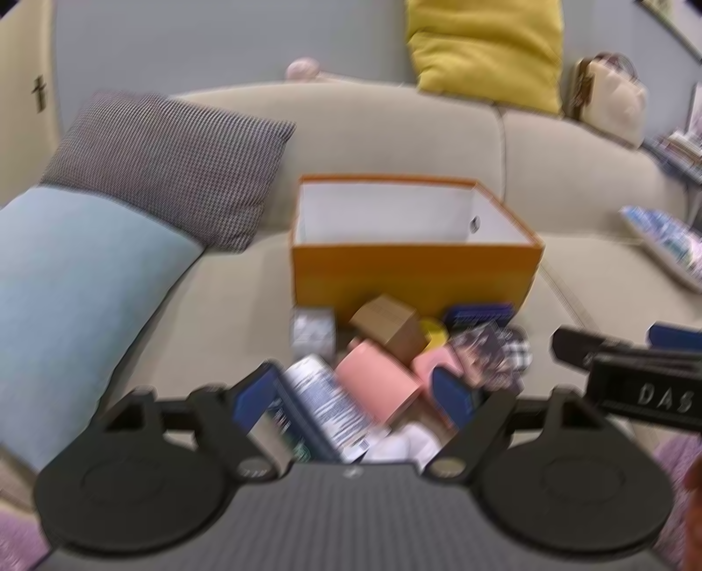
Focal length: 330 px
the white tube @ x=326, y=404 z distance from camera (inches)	10.8
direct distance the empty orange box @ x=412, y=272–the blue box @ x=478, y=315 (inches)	3.9
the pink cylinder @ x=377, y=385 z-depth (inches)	10.6
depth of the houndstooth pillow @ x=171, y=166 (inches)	16.8
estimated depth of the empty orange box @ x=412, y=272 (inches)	12.8
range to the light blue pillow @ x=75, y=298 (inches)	9.6
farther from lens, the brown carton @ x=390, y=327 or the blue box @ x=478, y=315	blue box
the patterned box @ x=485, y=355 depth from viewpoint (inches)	12.0
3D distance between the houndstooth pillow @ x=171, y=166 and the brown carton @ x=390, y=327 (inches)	16.4
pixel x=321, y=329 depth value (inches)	12.4
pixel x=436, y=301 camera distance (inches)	13.9
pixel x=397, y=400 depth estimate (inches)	10.1
